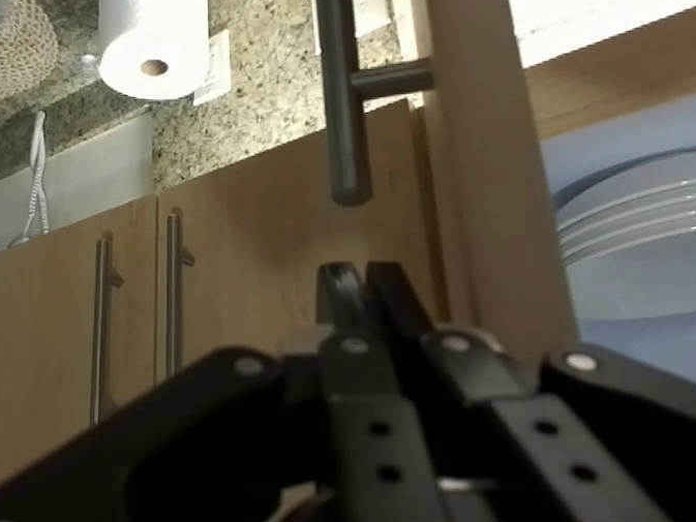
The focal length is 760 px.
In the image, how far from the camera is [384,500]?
0.279ft

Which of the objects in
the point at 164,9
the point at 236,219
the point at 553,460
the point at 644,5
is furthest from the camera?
the point at 164,9

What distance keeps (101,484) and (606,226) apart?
1.858 feet

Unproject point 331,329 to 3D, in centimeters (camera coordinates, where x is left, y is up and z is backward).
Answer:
(0.3, -1.3, -14.3)

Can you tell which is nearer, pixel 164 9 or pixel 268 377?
pixel 268 377

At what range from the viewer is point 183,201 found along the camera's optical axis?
718mm

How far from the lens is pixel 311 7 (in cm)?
108.1

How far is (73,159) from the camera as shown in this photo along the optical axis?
128.5 centimetres

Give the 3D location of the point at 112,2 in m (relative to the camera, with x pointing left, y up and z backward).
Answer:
(0.320, 0.353, -0.992)

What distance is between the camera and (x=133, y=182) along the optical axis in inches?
46.59

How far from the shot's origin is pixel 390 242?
596mm

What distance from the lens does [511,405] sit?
0.354 feet

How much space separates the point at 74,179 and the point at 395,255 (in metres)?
0.862

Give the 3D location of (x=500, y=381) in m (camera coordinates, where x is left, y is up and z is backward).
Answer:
(-0.023, -0.018, -0.121)

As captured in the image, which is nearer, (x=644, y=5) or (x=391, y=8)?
(x=644, y=5)

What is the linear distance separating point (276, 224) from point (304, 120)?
1.297 ft

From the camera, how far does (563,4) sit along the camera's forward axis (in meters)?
0.892

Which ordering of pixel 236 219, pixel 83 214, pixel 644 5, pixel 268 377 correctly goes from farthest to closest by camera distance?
pixel 83 214 > pixel 644 5 > pixel 236 219 > pixel 268 377

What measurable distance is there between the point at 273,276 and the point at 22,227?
0.888m

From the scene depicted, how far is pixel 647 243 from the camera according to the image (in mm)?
604

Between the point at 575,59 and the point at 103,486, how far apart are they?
581 millimetres

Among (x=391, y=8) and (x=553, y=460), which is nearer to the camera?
(x=553, y=460)

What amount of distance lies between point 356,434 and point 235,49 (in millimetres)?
1098
